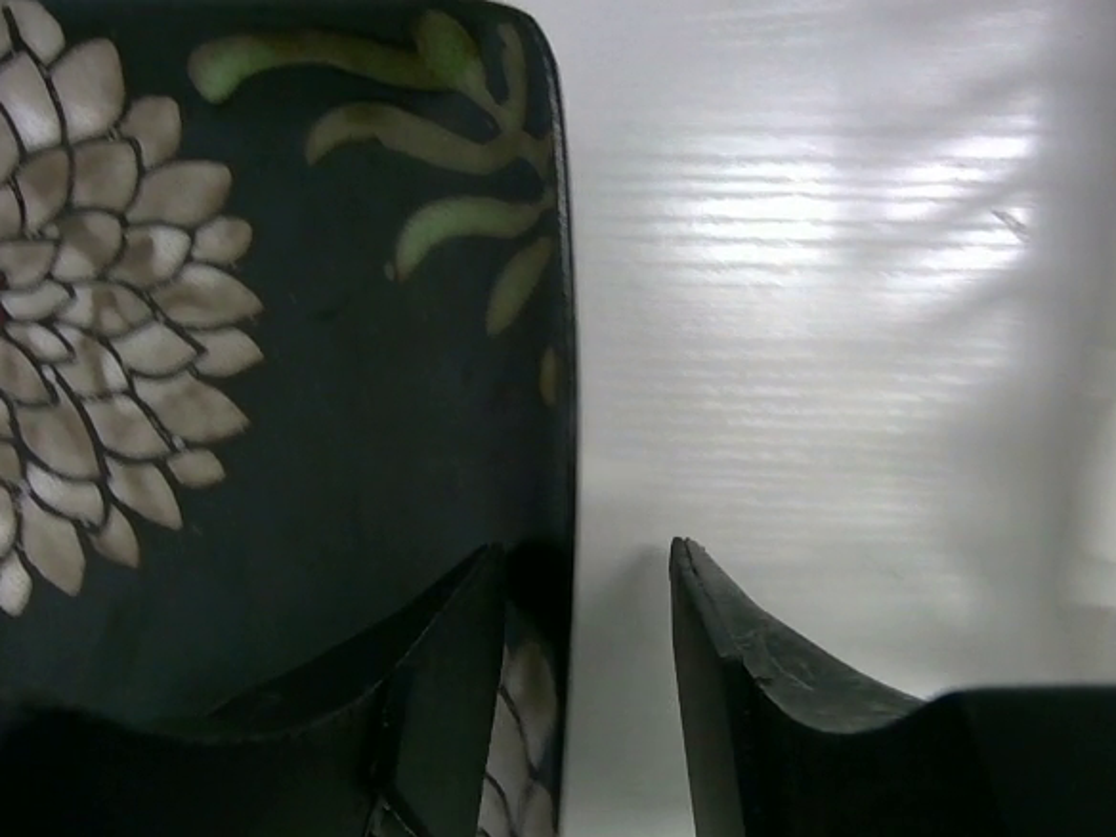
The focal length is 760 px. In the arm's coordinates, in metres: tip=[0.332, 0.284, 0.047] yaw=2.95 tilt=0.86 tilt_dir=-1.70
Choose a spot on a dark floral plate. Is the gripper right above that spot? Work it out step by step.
Dark floral plate: pixel (287, 287)
Where the gripper would land: (595, 553)
Error right in the picture ~ -0.062 m
Error up in the picture ~ 0.055 m
Picture right, in the arm's axes = (cos(yaw), sin(yaw)) = (cos(2.95), sin(2.95)) = (-0.982, 0.190)
Picture up, in the arm's axes = (-sin(yaw), cos(yaw)) = (-0.190, -0.982)
Move = error right * picture right + error up * picture up = -0.062 * (-0.982, 0.190) + 0.055 * (-0.190, -0.982) = (0.050, -0.066) m
Target = tip + move = (0.332, 0.284) + (0.050, -0.066) = (0.382, 0.218) m
Length of the move = sqrt(0.050**2 + (-0.066)**2) = 0.083 m
Lined up (within 0.02 m)? 0.083 >= 0.02, so no
